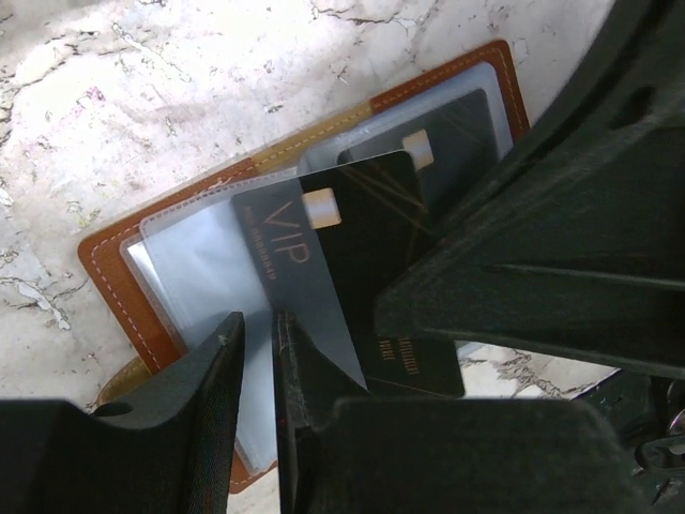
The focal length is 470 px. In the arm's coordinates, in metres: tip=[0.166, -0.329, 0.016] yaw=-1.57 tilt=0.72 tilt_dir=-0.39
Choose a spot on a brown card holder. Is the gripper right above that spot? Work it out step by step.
Brown card holder: at (110, 269)
Where the gripper would land: (257, 319)
Gap right in the picture ≈ -0.043 m
Gap up in the picture ≈ 0.019 m
Picture right, in the arm's axes = (cos(yaw), sin(yaw)) = (cos(-1.57), sin(-1.57)) = (0.001, -1.000)
Picture up, in the arm's axes = (-sin(yaw), cos(yaw)) = (1.000, 0.001)
Move = gap right * picture right + gap up * picture up = -0.043 * (0.001, -1.000) + 0.019 * (1.000, 0.001) = (0.019, 0.043) m
New position = tip + move = (0.166, -0.329) + (0.019, 0.043) = (0.185, -0.286) m
Length of the move = sqrt(0.019^2 + 0.043^2) = 0.047 m
Lined up (within 0.02 m)? 0.047 >= 0.02, so no
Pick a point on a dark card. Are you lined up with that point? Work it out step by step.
Dark card: at (359, 237)
Where the gripper would land: (257, 319)
Gap right in the picture ≈ 0.026 m
Gap up in the picture ≈ 0.029 m
Picture right, in the arm's axes = (cos(yaw), sin(yaw)) = (cos(-1.57), sin(-1.57)) = (0.001, -1.000)
Picture up, in the arm's axes = (-sin(yaw), cos(yaw)) = (1.000, 0.001)
Move = gap right * picture right + gap up * picture up = 0.026 * (0.001, -1.000) + 0.029 * (1.000, 0.001) = (0.029, -0.026) m
New position = tip + move = (0.166, -0.329) + (0.029, -0.026) = (0.195, -0.355) m
Length of the move = sqrt(0.029^2 + (-0.026)^2) = 0.039 m
Lined up (within 0.02 m)? 0.039 >= 0.02, so no
